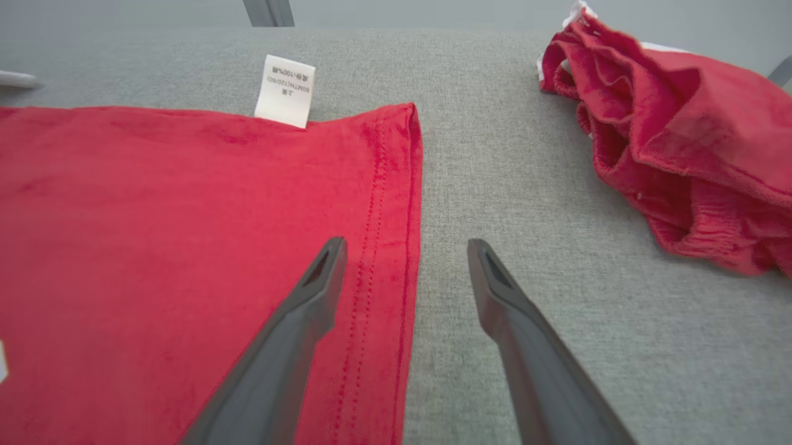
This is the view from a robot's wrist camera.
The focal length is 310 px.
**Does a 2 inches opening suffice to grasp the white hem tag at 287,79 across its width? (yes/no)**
Yes

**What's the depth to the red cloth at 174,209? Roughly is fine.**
I'd estimate 13 centimetres.

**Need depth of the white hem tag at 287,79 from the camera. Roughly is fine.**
Looks like 15 centimetres.

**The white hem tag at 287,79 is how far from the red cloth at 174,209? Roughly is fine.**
It comes to 8 centimetres.

